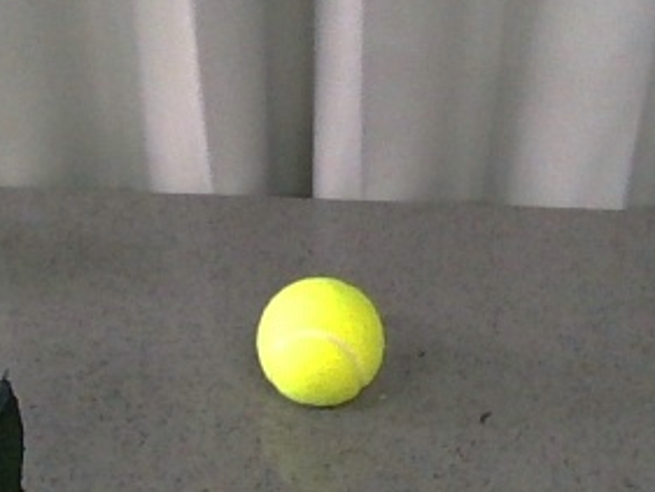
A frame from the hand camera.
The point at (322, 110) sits 67.7 cm from the camera.
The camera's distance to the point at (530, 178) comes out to 70.9 cm.
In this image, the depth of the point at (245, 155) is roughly 70.4 cm.
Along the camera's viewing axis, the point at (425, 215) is 69.6 cm out.
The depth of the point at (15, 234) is 67.0 cm.
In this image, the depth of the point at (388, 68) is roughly 64.5 cm.
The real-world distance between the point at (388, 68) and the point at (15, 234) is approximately 29.3 cm.
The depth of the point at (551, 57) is 65.0 cm.
